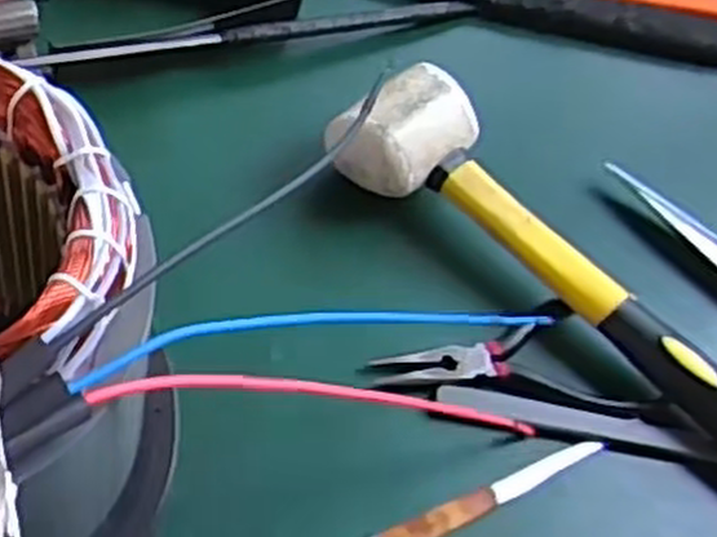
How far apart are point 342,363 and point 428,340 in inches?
1.55

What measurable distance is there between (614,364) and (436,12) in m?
0.223

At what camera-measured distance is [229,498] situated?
0.414 metres

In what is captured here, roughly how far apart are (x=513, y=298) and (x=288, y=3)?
0.655ft

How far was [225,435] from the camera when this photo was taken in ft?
1.387

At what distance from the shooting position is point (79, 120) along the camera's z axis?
28.7cm

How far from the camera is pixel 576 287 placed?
1.568 ft

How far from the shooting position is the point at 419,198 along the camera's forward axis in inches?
20.10

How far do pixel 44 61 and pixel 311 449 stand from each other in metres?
0.244

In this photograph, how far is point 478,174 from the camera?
0.491 meters

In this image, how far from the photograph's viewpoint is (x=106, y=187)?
0.284 meters

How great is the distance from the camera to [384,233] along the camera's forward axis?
0.511 metres

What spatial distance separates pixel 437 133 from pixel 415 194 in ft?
0.114

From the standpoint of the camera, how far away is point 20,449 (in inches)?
9.57

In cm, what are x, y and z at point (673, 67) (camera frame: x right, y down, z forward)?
(17.0, -11.7, 61.2)

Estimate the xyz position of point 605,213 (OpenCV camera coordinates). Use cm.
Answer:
(11.8, -3.1, 54.9)

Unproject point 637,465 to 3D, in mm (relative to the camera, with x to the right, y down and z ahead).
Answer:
(109, 79, 470)
